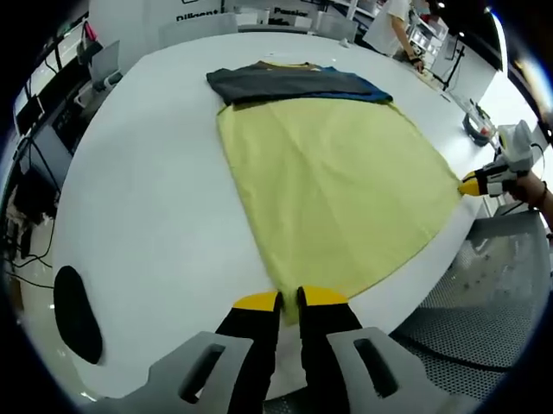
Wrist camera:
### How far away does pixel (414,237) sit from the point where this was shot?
6.1 in

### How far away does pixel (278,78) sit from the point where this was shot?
10.5 in

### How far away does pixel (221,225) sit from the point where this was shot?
5.6 in

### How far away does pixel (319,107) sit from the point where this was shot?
9.4 in

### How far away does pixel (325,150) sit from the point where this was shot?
7.6 in

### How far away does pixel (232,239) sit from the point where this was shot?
5.4 in

